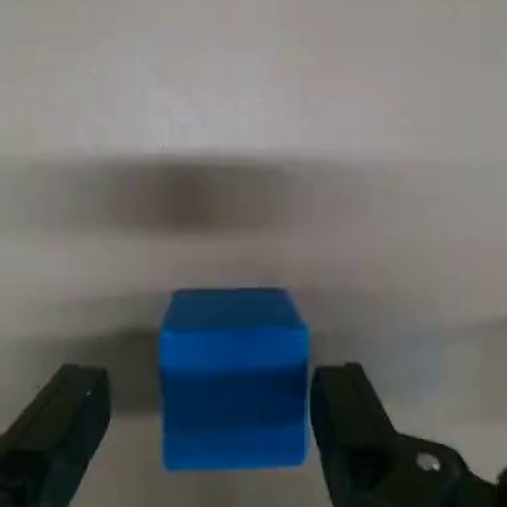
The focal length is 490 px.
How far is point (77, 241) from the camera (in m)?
0.197
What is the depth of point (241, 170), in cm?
19.8
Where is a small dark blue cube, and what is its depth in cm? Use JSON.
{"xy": [235, 373], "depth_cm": 15.7}
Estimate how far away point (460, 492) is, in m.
0.089
